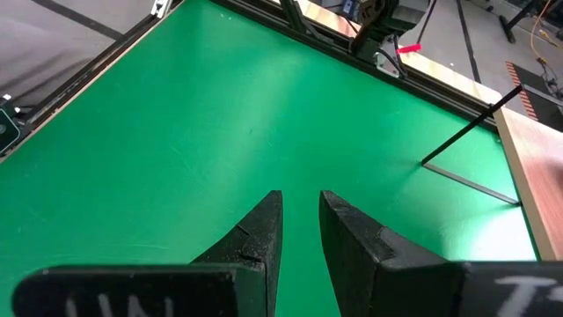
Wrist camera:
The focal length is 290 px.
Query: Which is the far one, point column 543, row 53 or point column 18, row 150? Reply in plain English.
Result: Of point column 543, row 53 and point column 18, row 150, the one farther from the camera is point column 543, row 53.
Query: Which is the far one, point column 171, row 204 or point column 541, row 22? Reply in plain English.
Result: Of point column 171, row 204 and point column 541, row 22, the one farther from the camera is point column 541, row 22.
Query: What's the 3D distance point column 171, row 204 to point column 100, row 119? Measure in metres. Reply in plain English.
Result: The distance from point column 171, row 204 to point column 100, row 119 is 0.143 m.
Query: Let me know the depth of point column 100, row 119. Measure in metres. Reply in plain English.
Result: The camera sees point column 100, row 119 at a depth of 0.346 m.
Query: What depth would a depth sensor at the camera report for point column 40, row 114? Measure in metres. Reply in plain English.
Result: From the lens, point column 40, row 114 is about 0.323 m away.
